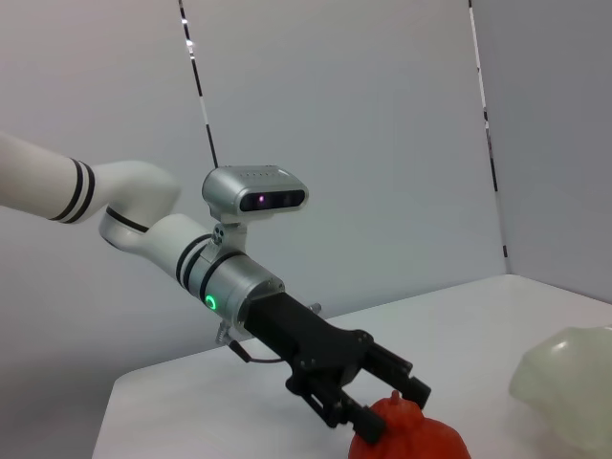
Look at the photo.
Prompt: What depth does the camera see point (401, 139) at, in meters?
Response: The depth is 0.850 meters.

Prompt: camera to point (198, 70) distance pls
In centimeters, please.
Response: I'd say 79.1 centimeters.

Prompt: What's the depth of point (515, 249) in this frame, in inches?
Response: The camera is 34.1 inches from point (515, 249).

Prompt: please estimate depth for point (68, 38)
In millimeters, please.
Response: Its depth is about 757 millimeters.

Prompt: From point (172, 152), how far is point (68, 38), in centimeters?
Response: approx 19.2 centimeters

